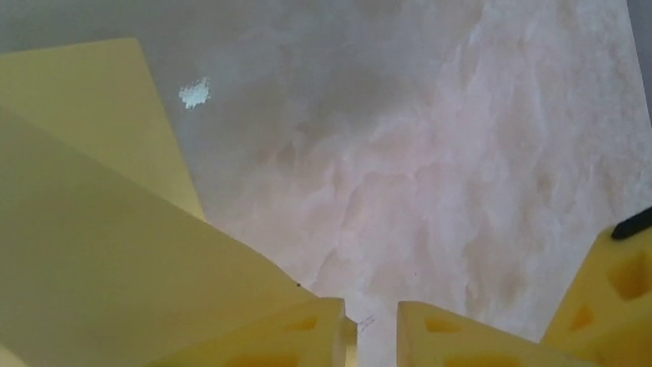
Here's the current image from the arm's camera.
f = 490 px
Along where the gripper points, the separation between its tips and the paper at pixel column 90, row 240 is 2.0 cm.
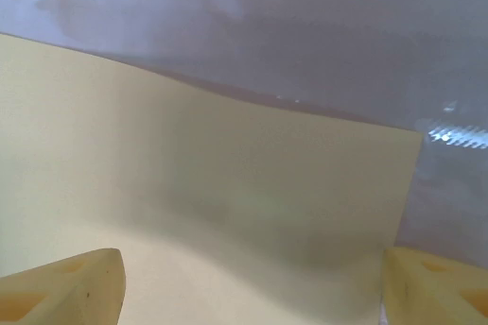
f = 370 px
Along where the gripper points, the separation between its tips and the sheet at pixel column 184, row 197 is 1.8 cm.
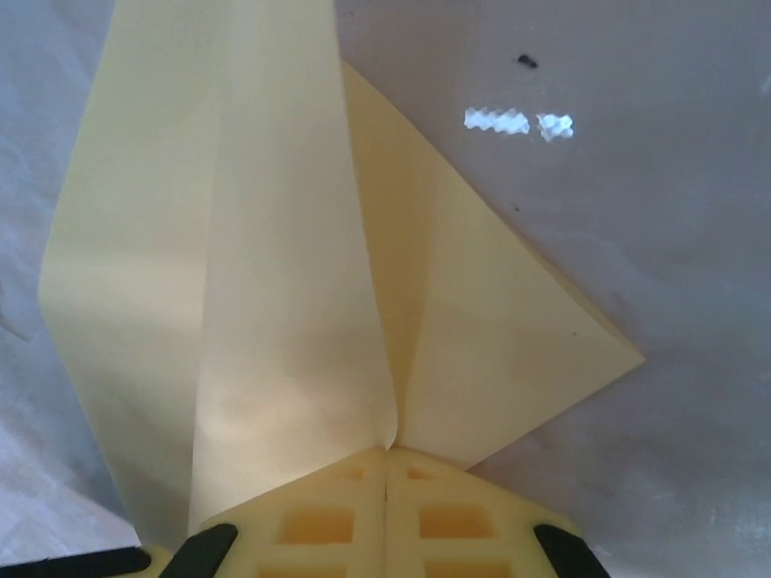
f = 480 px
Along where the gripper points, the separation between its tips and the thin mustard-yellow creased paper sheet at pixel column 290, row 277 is 0.7 cm.
